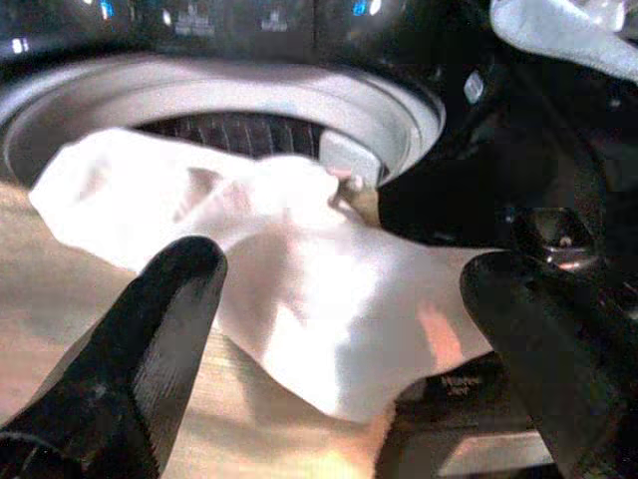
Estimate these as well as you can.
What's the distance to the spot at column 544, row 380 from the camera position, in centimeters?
7.4
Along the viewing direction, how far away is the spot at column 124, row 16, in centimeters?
45.8
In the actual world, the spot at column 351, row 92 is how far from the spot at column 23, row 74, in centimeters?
37.2
